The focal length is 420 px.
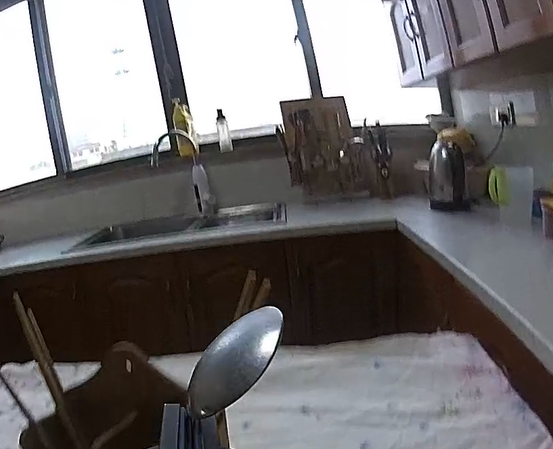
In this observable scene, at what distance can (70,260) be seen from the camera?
1.283m

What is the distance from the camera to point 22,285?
130.0 cm

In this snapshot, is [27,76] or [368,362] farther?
[27,76]

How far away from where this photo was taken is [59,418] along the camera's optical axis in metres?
0.274

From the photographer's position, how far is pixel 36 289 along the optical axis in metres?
1.301

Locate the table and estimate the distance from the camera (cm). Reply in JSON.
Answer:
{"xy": [375, 426], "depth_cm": 42.2}

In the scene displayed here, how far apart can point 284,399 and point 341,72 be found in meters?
1.737

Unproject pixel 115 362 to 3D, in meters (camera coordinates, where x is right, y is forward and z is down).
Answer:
(-0.117, 0.276, 0.100)

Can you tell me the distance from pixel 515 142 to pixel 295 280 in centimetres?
99.8

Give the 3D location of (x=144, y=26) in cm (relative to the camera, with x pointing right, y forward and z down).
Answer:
(-59.0, 185.8, -102.7)

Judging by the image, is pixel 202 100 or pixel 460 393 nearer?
pixel 460 393

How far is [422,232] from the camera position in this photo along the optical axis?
3.464ft

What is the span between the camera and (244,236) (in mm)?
1282

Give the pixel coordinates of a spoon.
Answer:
(235, 362)

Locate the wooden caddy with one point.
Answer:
(99,426)

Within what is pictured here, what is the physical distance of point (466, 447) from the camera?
36.4cm

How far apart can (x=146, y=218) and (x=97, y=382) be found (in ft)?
5.402

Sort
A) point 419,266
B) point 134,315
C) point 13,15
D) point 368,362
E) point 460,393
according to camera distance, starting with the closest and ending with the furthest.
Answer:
point 460,393 → point 368,362 → point 419,266 → point 134,315 → point 13,15

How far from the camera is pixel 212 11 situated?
6.078ft

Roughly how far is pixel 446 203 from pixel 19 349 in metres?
1.643
